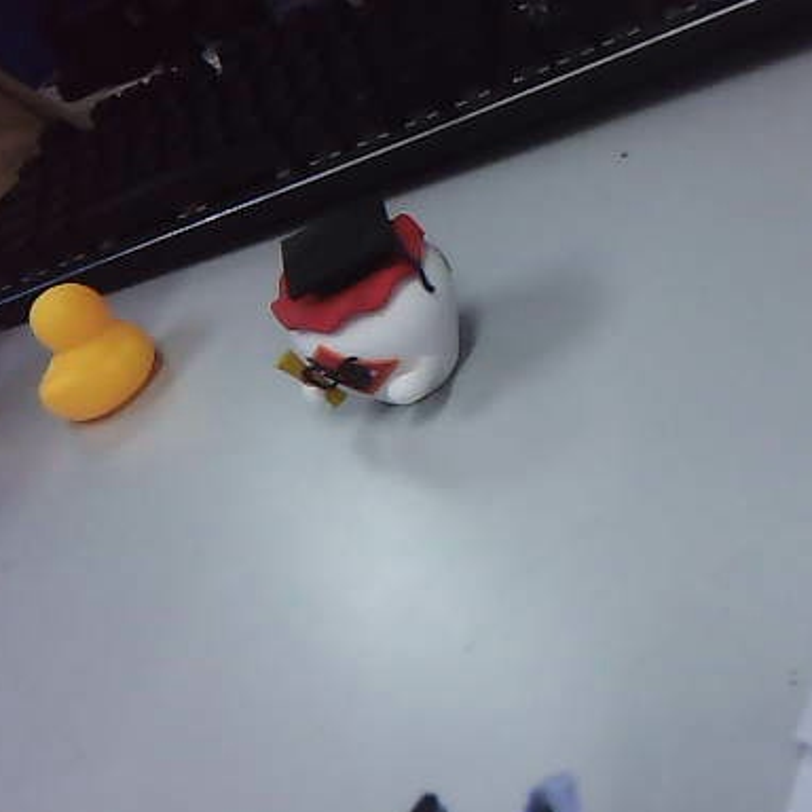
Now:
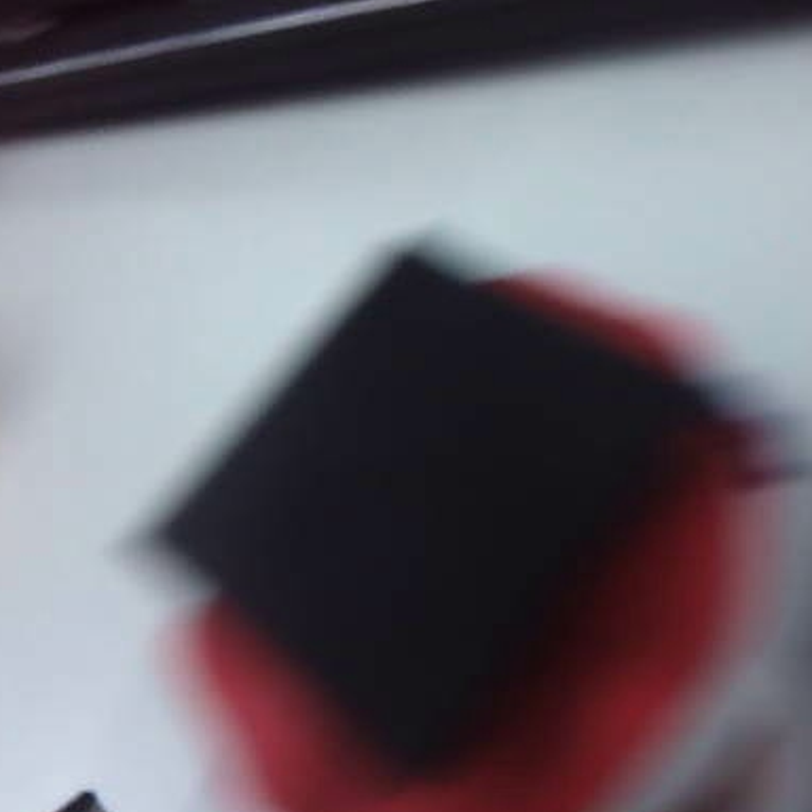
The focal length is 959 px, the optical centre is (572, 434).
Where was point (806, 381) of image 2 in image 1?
[534, 236]
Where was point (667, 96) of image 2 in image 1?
[492, 180]
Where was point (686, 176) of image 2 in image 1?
[498, 198]
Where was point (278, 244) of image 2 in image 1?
hidden
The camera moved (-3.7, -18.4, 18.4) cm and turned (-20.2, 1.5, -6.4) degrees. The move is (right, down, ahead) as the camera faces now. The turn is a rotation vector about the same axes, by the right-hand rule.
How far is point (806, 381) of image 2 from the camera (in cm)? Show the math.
In image 1: (534, 236)
Lens distortion: small
With the camera's turn undone = (534, 236) rotated by (20.2, -1.5, 6.4) degrees = (548, -167)
Disparity in y = -167 - 381 = -548 px
Pixels from centre = -167 - 434 = -601 px
Depth = (focal length * move down - pixels from centre * move ahead) / disparity = (959 * (-18.4) - (-601) * 18.4) / (-548) = (-17645.6 - (-11058.4)) / (-548) = -6587.2 / (-548) = 12.0 cm
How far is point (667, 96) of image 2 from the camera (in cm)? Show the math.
In image 1: (492, 180)
Lens distortion: small
With the camera's turn undone = (492, 180) rotated by (20.2, -1.5, 6.4) degrees = (505, -250)
Disparity in y = -250 - 96 = -346 px
Pixels from centre = -250 - 434 = -684 px
Depth = (focal length * move down - pixels from centre * move ahead) / disparity = (959 * (-18.4) - (-684) * 18.4) / (-346) = (-17645.6 - (-12585.6)) / (-346) = -5060 / (-346) = 14.6 cm
